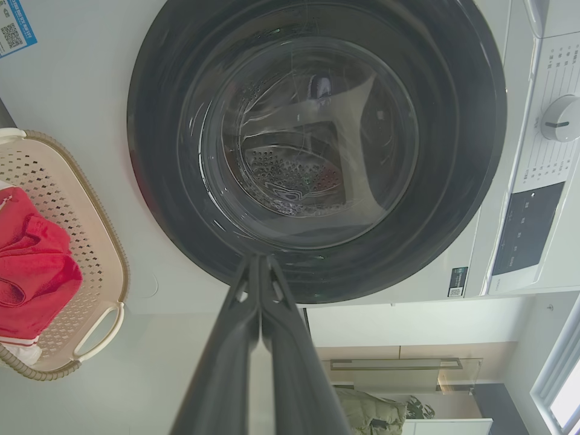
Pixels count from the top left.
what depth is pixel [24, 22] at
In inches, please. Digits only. 11.2
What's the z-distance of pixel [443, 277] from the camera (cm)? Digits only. 49.1
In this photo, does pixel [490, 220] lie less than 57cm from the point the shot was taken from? yes
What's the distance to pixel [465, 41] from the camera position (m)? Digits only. 0.298
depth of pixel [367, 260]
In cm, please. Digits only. 43.5
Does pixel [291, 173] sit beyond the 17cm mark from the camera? yes
